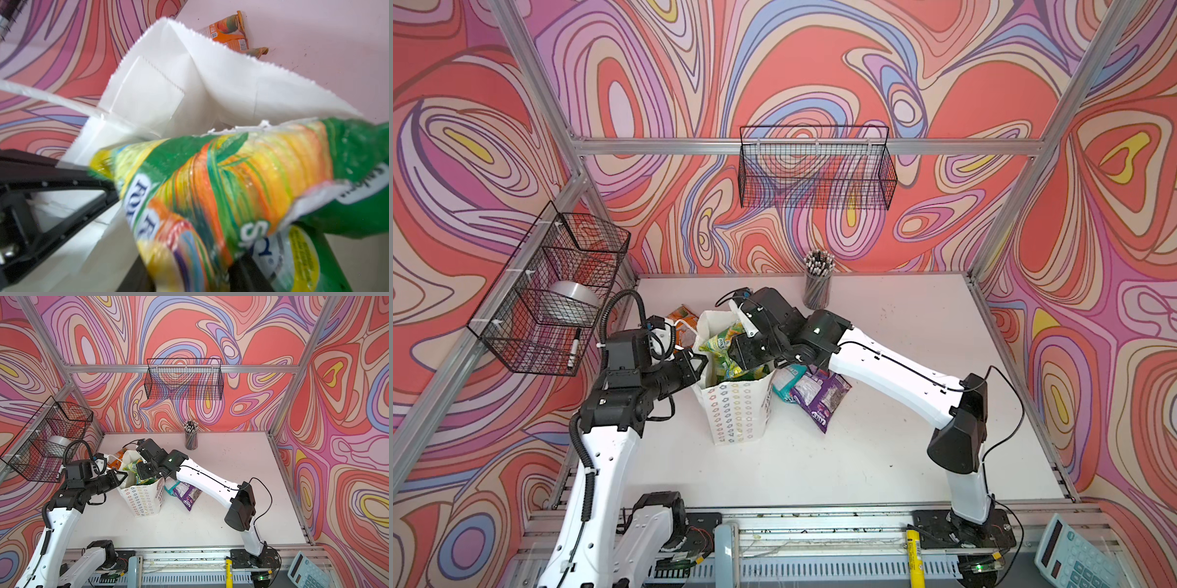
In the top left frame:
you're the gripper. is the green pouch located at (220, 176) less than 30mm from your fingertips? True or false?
False.
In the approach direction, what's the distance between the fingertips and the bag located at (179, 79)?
0.071m from the fingertips.
